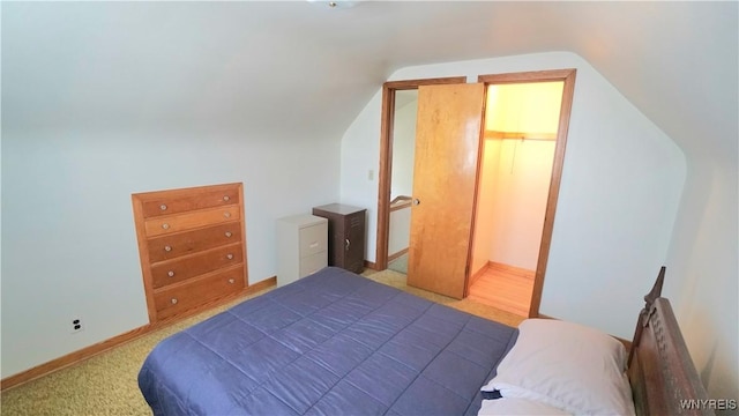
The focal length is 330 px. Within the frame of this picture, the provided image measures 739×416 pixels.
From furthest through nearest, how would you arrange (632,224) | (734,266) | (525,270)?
1. (525,270)
2. (632,224)
3. (734,266)

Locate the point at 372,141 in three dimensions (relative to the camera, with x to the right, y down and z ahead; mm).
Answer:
(31, -723, 3566)

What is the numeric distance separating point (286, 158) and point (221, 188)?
2.43ft

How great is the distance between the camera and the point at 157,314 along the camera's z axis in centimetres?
254

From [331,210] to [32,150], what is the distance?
2274 millimetres

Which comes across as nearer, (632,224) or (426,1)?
(426,1)

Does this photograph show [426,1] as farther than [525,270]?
No

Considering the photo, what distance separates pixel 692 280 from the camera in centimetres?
163

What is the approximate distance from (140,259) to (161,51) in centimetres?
147

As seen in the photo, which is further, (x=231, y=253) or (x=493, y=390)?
(x=231, y=253)

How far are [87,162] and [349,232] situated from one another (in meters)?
2.18

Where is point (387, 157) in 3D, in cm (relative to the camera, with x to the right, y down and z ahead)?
(19, -54, 349)

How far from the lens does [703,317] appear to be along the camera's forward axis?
4.49ft

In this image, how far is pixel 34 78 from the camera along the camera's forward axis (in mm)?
1577

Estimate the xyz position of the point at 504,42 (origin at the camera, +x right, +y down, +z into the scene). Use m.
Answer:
(0.92, -1.13, 2.23)

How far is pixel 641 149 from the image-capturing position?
2.21m

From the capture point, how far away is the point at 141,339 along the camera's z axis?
2428mm

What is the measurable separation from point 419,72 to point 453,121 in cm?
60

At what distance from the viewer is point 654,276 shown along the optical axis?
229 centimetres

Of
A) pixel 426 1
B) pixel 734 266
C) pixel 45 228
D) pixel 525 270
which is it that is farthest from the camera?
pixel 525 270

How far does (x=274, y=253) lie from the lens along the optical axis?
3.34m

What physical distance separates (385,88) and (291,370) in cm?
275

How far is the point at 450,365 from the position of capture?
4.65ft
